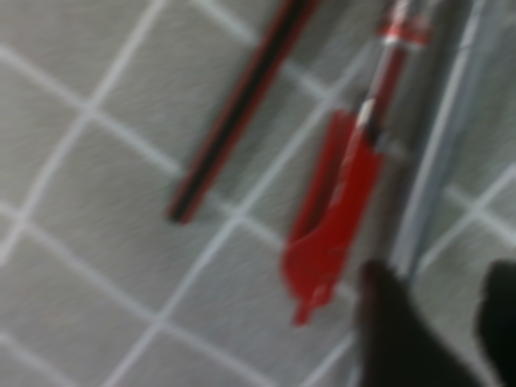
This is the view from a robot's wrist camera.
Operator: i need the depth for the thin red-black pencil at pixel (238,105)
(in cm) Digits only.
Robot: 13.2
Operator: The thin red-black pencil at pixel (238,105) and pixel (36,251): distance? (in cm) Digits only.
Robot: 8.1
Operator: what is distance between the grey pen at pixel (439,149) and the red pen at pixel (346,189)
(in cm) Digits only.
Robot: 2.6
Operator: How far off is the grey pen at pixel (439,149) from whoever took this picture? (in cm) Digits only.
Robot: 12.9
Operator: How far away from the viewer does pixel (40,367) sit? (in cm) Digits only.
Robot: 16.9
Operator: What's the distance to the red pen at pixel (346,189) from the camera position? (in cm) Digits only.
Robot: 13.5
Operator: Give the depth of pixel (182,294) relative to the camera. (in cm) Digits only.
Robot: 15.5
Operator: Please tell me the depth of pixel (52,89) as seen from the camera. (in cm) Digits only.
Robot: 14.0
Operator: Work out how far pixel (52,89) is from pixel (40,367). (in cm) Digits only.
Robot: 9.5
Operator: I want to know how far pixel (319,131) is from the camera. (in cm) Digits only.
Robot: 13.5
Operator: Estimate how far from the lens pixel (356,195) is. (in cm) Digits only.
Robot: 13.6
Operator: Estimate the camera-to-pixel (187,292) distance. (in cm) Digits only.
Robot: 15.5
